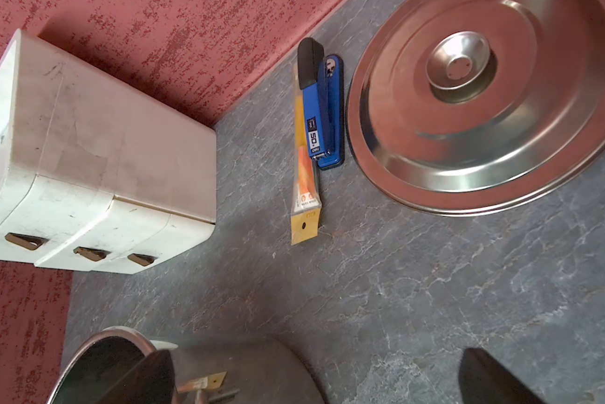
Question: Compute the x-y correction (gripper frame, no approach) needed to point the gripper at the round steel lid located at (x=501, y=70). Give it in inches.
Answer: right by 6.7 inches / up by 2.0 inches

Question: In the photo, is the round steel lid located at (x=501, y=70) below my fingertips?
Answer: no

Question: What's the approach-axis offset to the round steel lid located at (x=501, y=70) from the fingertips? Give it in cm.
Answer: approximately 23.7 centimeters

